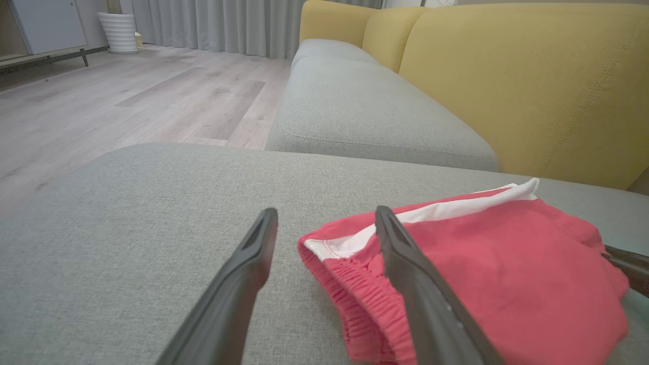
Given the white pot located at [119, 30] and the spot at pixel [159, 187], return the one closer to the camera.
The spot at pixel [159, 187]
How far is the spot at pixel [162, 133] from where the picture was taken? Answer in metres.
Approximately 1.164 metres
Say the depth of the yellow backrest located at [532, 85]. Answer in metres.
Approximately 0.561 metres
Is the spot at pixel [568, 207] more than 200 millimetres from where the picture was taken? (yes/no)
Yes
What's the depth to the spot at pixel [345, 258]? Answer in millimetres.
Approximately 159 millimetres
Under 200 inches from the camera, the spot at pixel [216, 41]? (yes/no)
Yes
